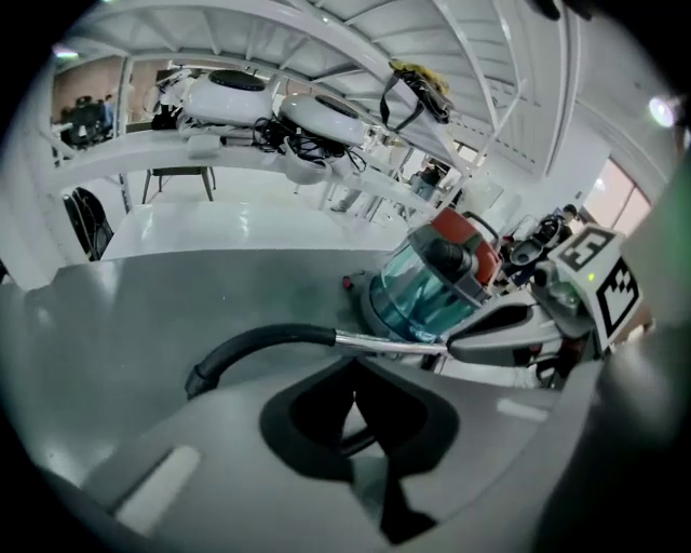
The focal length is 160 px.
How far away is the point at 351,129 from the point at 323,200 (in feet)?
3.01

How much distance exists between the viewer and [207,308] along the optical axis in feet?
1.11

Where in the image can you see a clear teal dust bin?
(416,297)

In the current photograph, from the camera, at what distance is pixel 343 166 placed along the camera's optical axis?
1.613 ft

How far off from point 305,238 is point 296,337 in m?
0.79

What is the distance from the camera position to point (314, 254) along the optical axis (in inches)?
27.23

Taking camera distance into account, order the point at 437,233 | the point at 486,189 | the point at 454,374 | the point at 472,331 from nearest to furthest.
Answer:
the point at 472,331
the point at 437,233
the point at 454,374
the point at 486,189

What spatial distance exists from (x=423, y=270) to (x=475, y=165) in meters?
4.67

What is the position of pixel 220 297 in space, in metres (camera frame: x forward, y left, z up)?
(0.376, 0.354, -0.061)

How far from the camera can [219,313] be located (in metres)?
0.35

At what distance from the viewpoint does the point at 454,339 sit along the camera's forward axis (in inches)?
5.58

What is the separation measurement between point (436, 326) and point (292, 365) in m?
0.39

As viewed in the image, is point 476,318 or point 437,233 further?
point 437,233

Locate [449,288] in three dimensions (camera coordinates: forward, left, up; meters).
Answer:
(0.317, -0.215, -0.029)

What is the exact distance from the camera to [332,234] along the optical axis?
114.3 cm

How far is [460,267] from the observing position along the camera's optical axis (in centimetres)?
26.4

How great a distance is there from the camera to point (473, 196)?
9.215ft

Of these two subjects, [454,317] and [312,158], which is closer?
[454,317]
